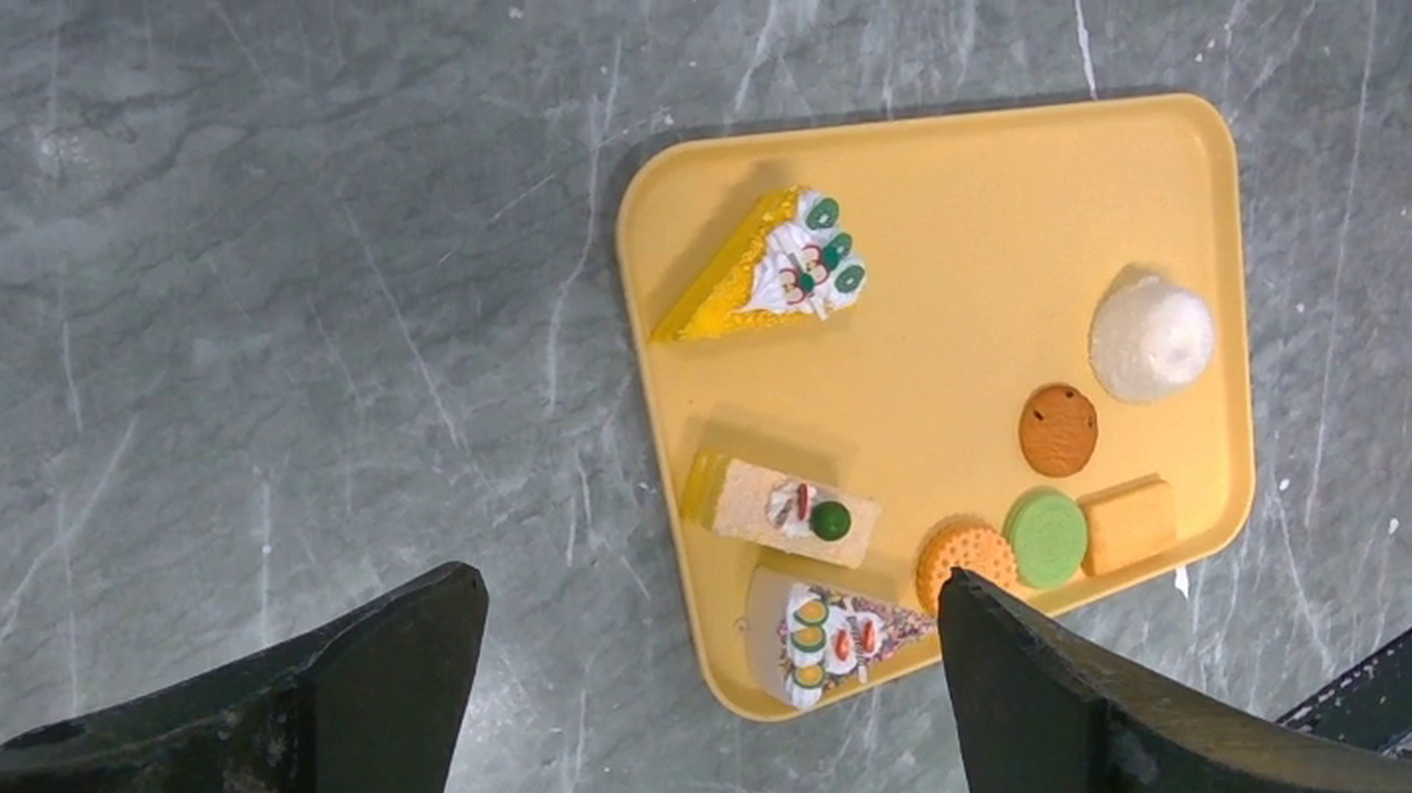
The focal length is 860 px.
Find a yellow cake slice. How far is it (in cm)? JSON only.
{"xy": [782, 276], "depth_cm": 29.0}
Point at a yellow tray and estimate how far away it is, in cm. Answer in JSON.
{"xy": [1008, 203], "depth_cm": 36.9}
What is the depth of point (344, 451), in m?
0.28
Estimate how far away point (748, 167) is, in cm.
32.1
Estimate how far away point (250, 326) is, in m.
0.27
